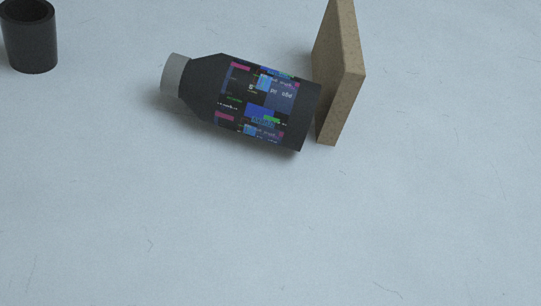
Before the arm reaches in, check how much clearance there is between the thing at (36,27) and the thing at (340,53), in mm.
199

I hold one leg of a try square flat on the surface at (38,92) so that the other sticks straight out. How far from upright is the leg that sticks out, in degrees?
0

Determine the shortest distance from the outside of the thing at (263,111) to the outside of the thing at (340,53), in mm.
6

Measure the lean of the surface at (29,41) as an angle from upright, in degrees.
1

